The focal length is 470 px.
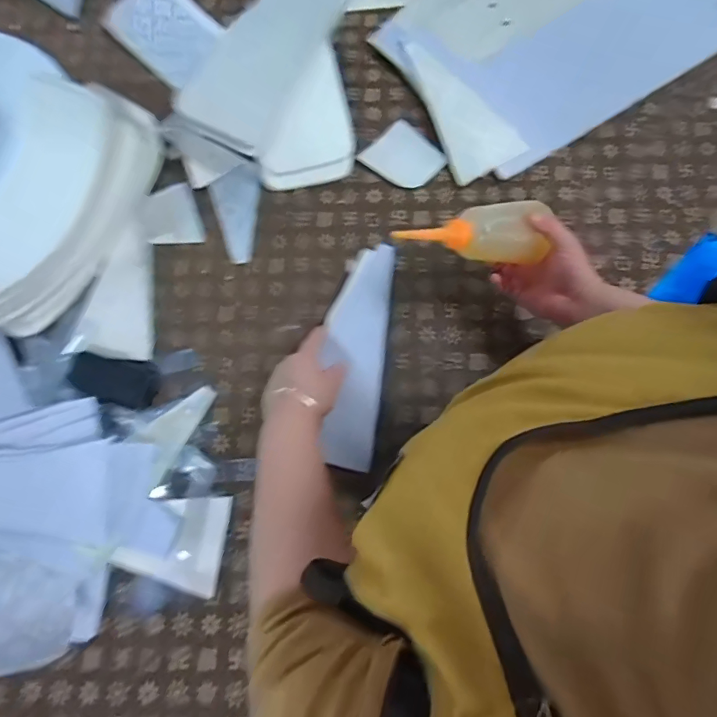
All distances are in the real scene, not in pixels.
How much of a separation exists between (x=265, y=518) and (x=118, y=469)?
26.5 cm

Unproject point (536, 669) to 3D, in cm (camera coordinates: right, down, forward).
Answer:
(6.4, 11.3, 16.8)

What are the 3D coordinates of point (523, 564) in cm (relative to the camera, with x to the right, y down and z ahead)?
(7.1, 8.9, 20.0)

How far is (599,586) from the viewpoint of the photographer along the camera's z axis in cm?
18.4

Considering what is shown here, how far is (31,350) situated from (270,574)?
46.0cm

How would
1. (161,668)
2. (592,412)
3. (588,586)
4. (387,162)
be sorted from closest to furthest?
(588,586), (592,412), (161,668), (387,162)

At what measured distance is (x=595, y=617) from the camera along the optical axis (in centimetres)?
17.5

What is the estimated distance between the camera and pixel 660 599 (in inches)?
6.77

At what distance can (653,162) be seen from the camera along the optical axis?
633mm

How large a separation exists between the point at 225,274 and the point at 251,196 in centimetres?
11.6

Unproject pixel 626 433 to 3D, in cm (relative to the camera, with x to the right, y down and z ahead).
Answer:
(13.4, 3.7, 23.3)

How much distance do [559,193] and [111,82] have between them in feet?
2.21

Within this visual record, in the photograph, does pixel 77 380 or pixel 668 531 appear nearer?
pixel 668 531

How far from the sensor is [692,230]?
0.61 metres

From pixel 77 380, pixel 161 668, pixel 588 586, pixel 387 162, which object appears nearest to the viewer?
pixel 588 586

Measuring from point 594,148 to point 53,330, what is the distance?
0.77 m

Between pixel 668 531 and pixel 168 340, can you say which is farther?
pixel 168 340

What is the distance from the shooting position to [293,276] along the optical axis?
62.2 cm

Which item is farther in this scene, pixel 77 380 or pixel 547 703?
pixel 77 380

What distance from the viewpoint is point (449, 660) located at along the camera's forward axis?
18.3cm

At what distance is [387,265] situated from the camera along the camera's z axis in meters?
0.61

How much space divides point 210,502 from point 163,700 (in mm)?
209

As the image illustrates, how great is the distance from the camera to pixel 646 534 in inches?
7.61
